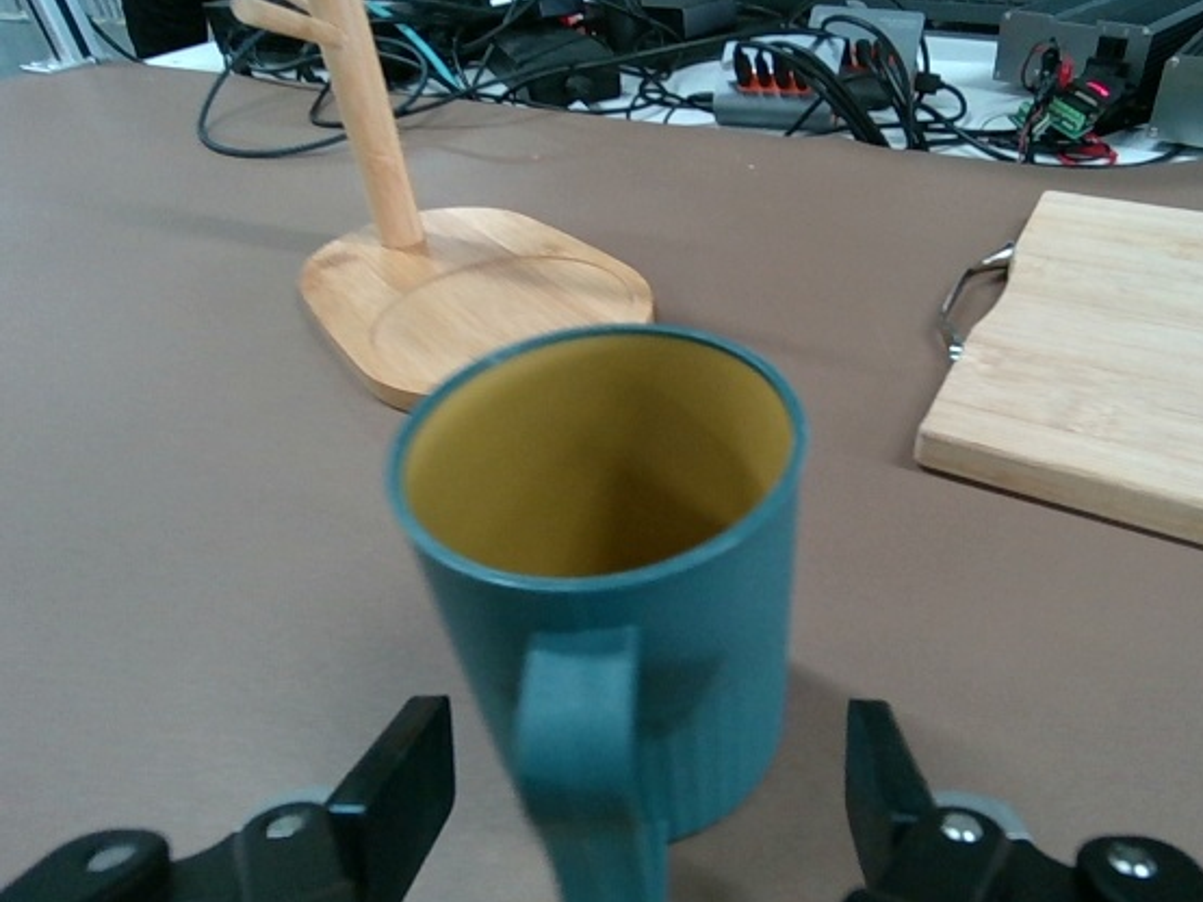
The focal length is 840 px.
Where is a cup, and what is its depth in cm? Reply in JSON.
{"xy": [594, 486], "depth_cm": 22.1}
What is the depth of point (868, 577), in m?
0.26
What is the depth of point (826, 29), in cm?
64.2
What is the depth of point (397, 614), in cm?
26.0
